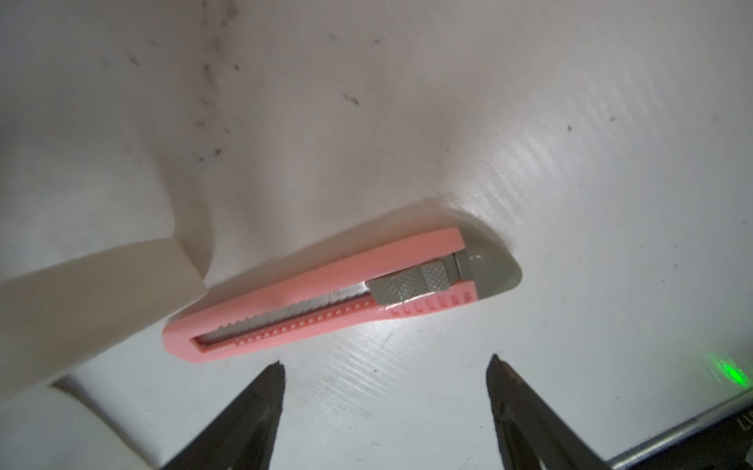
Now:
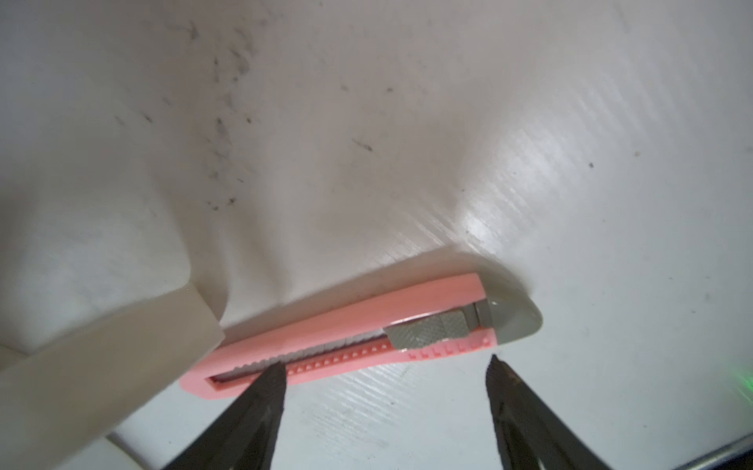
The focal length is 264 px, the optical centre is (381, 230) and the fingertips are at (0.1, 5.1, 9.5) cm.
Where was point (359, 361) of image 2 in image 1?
[343, 319]
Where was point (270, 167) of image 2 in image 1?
[257, 117]
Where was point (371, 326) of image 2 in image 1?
[354, 281]
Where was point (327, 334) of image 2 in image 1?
[311, 292]
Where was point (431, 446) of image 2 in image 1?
[413, 415]
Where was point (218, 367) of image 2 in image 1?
[202, 327]
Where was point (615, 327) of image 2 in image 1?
[590, 290]
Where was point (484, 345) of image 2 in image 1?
[464, 300]
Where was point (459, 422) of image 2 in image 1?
[440, 389]
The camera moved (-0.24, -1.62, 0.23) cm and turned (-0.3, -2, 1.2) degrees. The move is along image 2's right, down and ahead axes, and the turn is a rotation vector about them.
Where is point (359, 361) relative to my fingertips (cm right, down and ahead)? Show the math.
Match in image 1: (343, 319)
Lens distortion: small
Without the rotation = (343, 319) rotated by (0.3, 2, -1.2) degrees = (354, 318)
Parallax in y = 318 − 361 = -43 px
Pixels from centre = 318 − 230 = 88 px
Depth = (focal length × move down − pixels from centre × move ahead) ÷ parallax = (264 × (-1.62) − 88 × 0.23) ÷ (-43) = (-427.68 − 20.24) ÷ (-43) = -447.92 ÷ (-43) = 10.4 cm
Right of the camera ≈ -0.8 cm
Down from the camera ≈ 4.8 cm
From the fingertips = (right, down, depth) − fingertips = (-0.8, 4.8, 10.4) − (0.1, 5.1, 9.5) = (-0.9, -0.3, 0.9) cm
Is that point where the fingertips would close? maybe
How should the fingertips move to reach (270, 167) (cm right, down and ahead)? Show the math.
Match in image 1: (257, 117)
Lens distortion: small
Without the rotation = (257, 117) rotated by (0.3, 2, -1.2) degrees = (266, 120)
Parallax in y = 120 − 167 = -47 px
Pixels from centre = 120 − 230 = -110 px
Depth = (focal length × move down − pixels from centre × move ahead) ÷ parallax = (264 × (-1.62) − (-110) × 0.23) ÷ (-47) = (-427.68 − (-25.3)) ÷ (-47) = -402.38 ÷ (-47) = 8.6 cm
Right of the camera = (x − centre x) × depth ÷ focal length = (270 − 381) × 8.6 ÷ 264 = -3.6 cm
Down from the camera = (y − centre y) × depth ÷ focal length = (167 − 230) × 8.6 ÷ 264 = -2.1 cm
From the fingertips = (right, down, depth) − fingertips = (-3.6, -2.1, 8.6) − (0.1, 5.1, 9.5) = (-3.7, -7.2, -0.9) cm
Is that point where the fingertips would close? no
